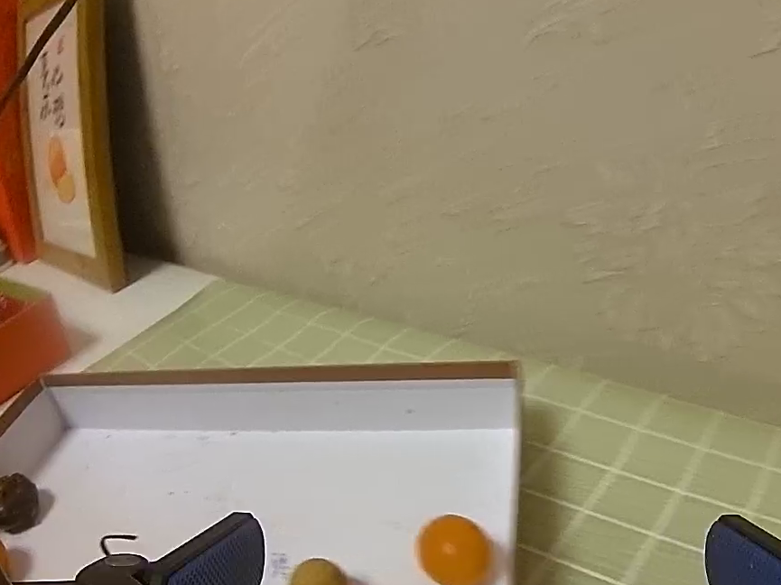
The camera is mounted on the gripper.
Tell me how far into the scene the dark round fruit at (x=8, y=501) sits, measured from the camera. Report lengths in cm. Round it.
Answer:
31 cm
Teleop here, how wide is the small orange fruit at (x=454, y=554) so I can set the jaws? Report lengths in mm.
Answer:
34 mm
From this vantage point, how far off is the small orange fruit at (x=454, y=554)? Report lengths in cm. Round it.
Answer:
27 cm
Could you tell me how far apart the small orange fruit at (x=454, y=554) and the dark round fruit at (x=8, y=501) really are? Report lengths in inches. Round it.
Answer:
10 in
